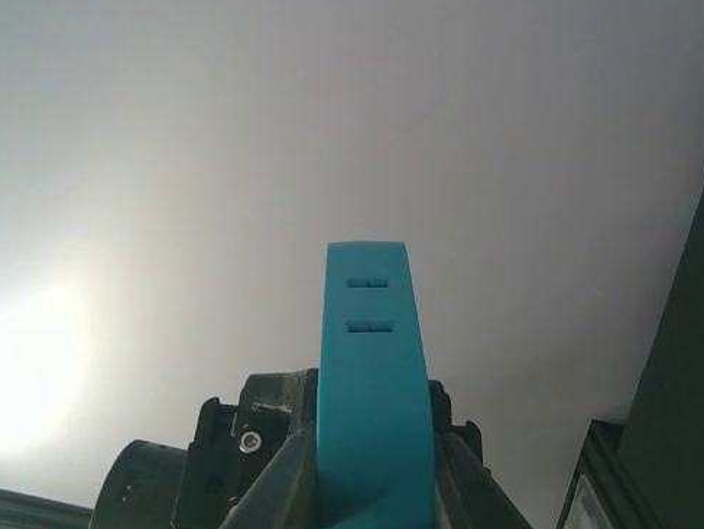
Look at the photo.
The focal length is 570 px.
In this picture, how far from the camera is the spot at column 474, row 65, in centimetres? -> 60.7cm.
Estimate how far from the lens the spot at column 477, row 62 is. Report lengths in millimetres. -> 607mm.
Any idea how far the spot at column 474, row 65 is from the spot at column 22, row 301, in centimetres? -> 62.1cm.
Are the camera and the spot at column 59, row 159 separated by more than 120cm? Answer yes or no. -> No.
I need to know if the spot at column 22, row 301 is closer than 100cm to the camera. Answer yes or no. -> Yes.
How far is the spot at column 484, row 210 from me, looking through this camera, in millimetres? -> 644mm.
